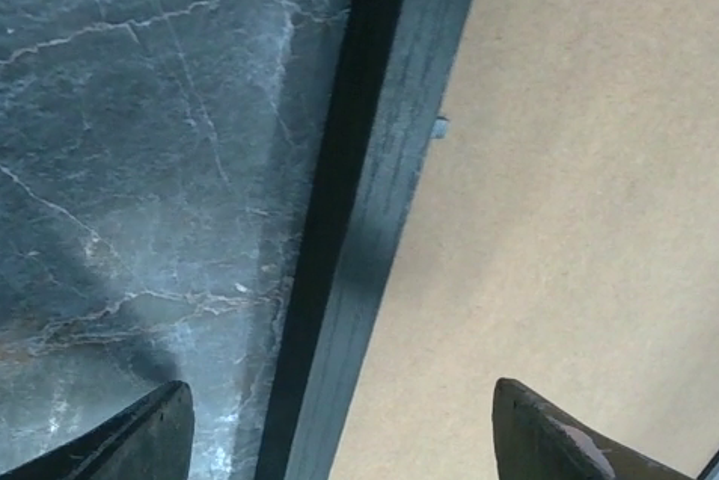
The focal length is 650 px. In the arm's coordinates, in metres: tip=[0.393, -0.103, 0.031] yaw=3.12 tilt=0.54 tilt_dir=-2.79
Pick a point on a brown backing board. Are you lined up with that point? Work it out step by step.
Brown backing board: pixel (712, 100)
Where the gripper would land: (316, 361)
Error right in the image: about 0.124 m
Error up in the image: about 0.041 m
Image right, in the arm's axes = (cos(yaw), sin(yaw)) = (cos(3.12), sin(3.12)) = (-1.000, 0.022)
Image up, in the arm's axes = (-sin(yaw), cos(yaw)) = (-0.022, -1.000)
Move = error right * image right + error up * image up = 0.124 * (-1.000, 0.022) + 0.041 * (-0.022, -1.000) = (-0.125, -0.038) m
Target = tip + move = (0.393, -0.103) + (-0.125, -0.038) = (0.268, -0.141) m
Distance to move = sqrt((-0.125)^2 + (-0.038)^2) = 0.131 m
Lined up (within 0.02 m)? 0.131 >= 0.02, so no
